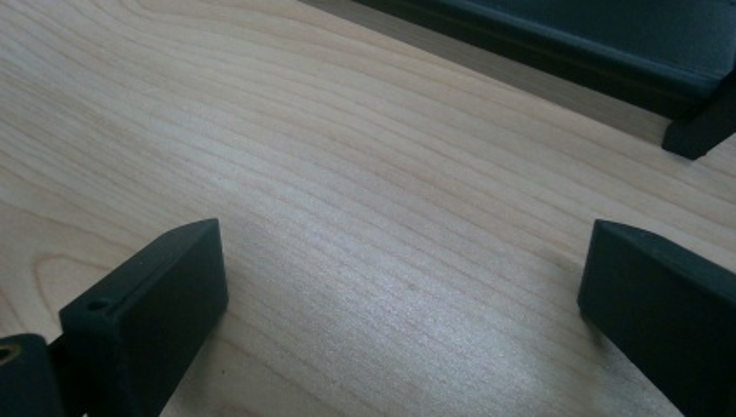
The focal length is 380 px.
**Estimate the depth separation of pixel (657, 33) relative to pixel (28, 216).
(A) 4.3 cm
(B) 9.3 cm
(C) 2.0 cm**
(C)

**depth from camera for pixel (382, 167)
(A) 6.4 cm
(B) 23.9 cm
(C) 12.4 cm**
(C)

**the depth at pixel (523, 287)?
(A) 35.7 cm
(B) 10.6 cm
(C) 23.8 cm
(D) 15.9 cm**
(B)

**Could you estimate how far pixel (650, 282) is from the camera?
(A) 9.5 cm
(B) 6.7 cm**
(B)

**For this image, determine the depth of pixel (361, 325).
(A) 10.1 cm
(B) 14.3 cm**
(A)

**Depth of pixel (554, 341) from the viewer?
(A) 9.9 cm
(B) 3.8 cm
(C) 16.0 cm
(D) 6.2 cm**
(A)

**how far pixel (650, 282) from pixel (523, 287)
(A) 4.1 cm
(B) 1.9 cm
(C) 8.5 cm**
(A)

